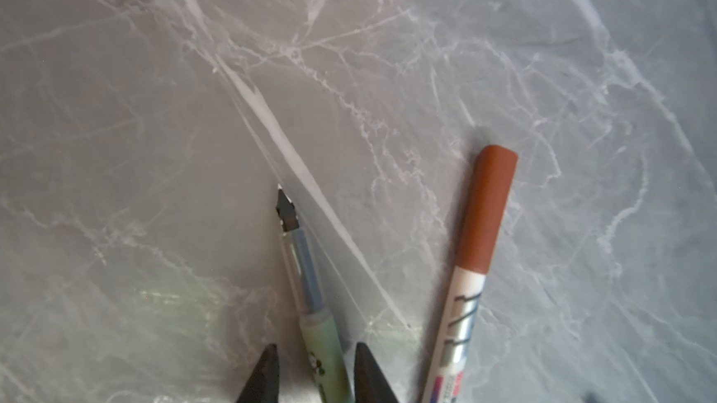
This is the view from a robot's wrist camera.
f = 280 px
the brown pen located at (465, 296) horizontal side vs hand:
right
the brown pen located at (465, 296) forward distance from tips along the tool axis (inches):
0.4
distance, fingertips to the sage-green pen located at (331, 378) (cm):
0.7
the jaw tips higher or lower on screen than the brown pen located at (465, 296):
lower
